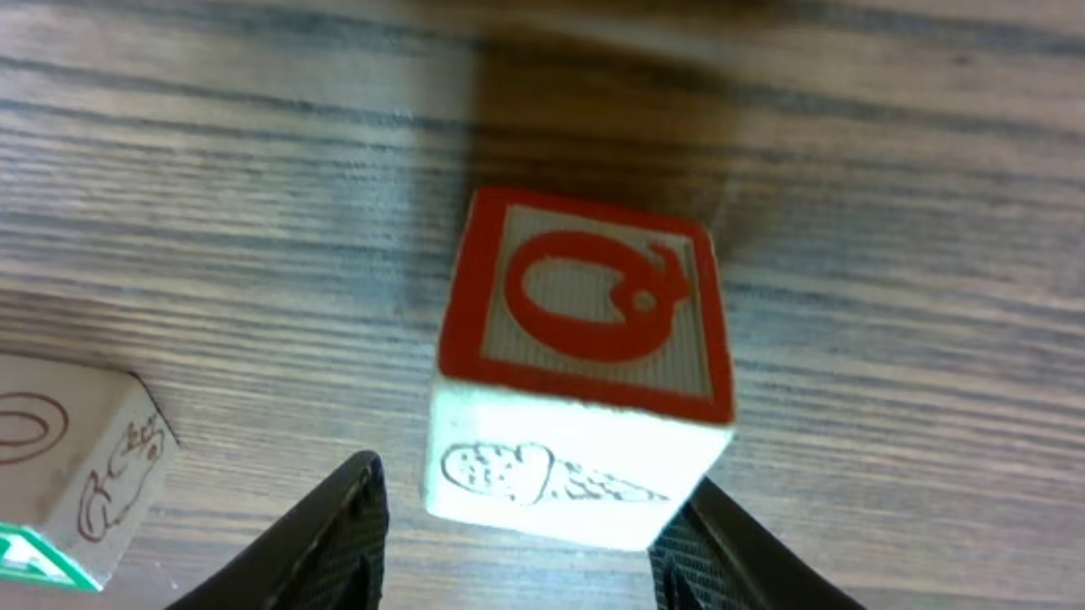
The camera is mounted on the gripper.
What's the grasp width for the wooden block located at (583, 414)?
I'd say 0.029 metres.
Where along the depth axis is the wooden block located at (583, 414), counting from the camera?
Somewhere near 0.062 metres.
